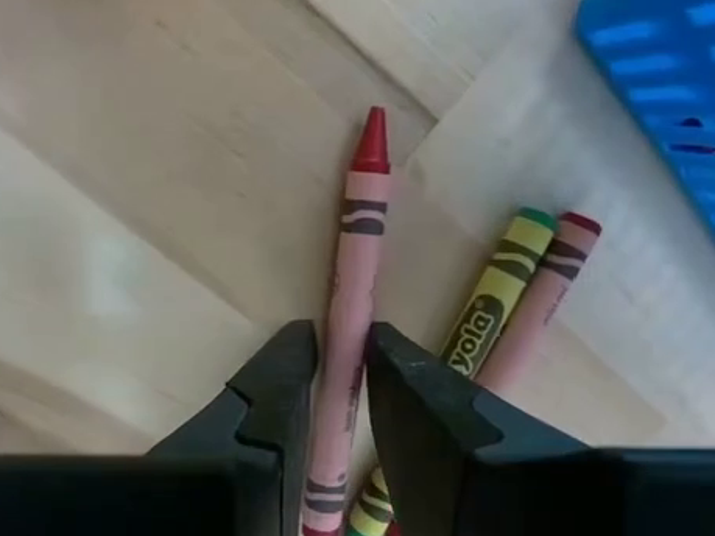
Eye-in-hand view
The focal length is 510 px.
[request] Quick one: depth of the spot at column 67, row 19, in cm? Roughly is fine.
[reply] 8 centimeters.
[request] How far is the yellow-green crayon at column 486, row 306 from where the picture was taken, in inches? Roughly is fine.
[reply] 4 inches.
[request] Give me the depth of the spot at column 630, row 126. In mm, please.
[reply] 117 millimeters.
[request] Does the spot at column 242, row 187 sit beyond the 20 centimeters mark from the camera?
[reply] No.
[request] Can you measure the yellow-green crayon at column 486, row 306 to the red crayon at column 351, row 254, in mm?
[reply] 31 millimeters.
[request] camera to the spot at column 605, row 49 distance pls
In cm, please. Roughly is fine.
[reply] 10 centimeters.
